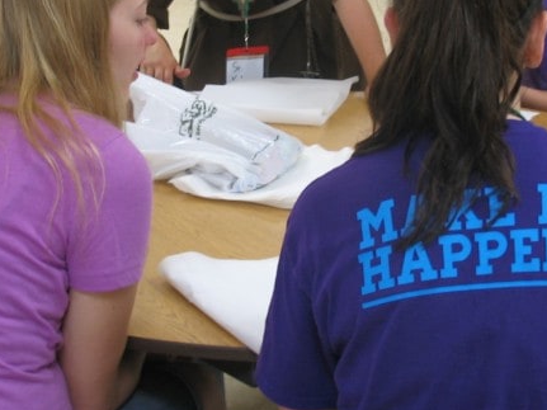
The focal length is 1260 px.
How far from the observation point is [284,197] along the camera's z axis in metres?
2.26

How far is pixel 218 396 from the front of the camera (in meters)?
2.06

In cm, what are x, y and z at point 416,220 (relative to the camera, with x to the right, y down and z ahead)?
(14, 2, 127)

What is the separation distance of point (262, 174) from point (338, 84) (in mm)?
673

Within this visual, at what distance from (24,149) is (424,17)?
0.53 m

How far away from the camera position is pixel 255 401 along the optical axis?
124 inches

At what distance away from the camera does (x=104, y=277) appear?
1599 mm

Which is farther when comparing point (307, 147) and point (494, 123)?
point (307, 147)

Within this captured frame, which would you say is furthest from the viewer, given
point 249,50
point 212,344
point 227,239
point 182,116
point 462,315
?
point 249,50

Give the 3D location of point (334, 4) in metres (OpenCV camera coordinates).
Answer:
(0.15, -0.50, 3.13)

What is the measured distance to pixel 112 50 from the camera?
5.61 ft

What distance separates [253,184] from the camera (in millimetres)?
2316

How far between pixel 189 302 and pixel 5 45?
19.2 inches

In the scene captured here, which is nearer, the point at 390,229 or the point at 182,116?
the point at 390,229

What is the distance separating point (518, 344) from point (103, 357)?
626 millimetres

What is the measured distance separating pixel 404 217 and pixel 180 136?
1232mm

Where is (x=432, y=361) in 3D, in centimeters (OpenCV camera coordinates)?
(16, 16, 128)

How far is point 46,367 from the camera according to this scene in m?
1.63

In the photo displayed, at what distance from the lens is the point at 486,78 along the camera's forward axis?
131 centimetres

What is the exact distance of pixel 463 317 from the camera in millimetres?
1264

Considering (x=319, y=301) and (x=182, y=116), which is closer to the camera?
(x=319, y=301)

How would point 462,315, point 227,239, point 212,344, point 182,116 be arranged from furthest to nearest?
point 182,116
point 227,239
point 212,344
point 462,315

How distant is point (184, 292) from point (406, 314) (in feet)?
2.21
